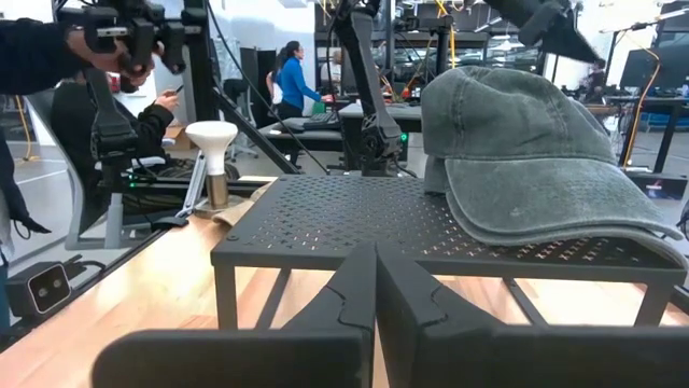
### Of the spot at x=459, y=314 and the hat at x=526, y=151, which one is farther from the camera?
the hat at x=526, y=151

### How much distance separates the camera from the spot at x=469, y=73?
33 centimeters

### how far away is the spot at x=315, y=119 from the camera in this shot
147 centimeters

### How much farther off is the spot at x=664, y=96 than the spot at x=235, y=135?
290 centimeters

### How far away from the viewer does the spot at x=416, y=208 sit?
33 centimeters

